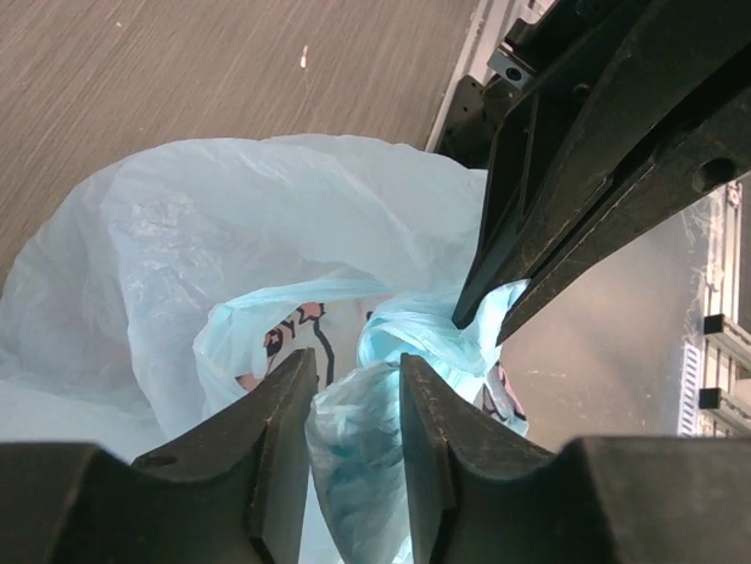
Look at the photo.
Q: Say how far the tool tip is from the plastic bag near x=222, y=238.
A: About 0.122 meters.
